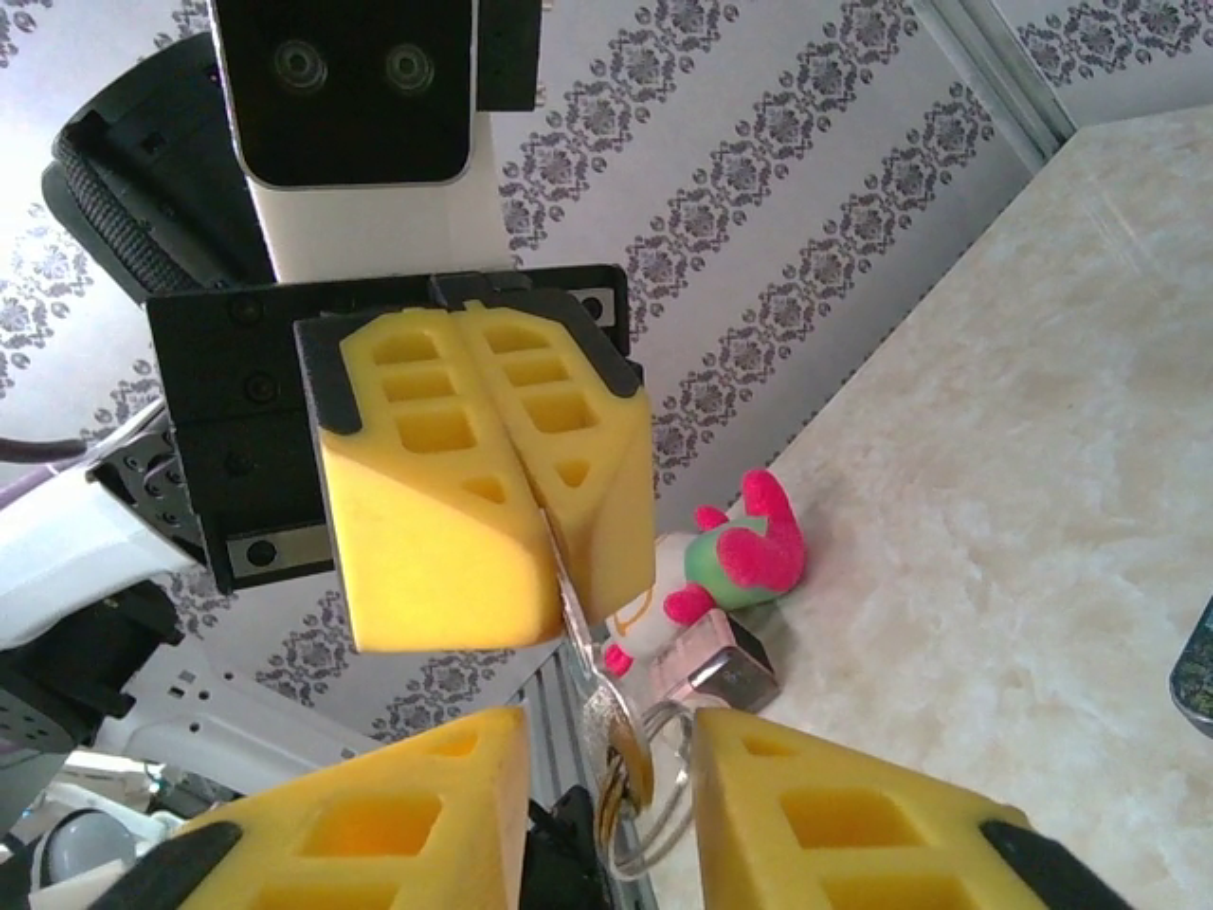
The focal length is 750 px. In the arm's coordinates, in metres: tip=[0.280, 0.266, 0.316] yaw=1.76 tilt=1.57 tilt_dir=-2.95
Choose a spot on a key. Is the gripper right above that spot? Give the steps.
Key: pixel (565, 579)
Spot straight below the gripper: below the picture
Offset right in the picture ≈ 0.008 m
Offset up in the picture ≈ 0.010 m
Picture right, in the arm's axes = (cos(yaw), sin(yaw)) = (cos(1.76), sin(1.76)) = (-0.188, 0.982)
Picture up, in the arm's axes = (-sin(yaw), cos(yaw)) = (-0.982, -0.188)
Move = offset right × picture right + offset up × picture up = 0.008 × (-0.188, 0.982) + 0.010 × (-0.982, -0.188) = (-0.011, 0.006) m
Goal = tip + move = (0.280, 0.266) + (-0.011, 0.006) = (0.269, 0.272) m
Length of the move = √((-0.011)² + 0.006²) = 0.013 m
Lined up (within 0.02 m)? 0.013 < 0.02, so yes
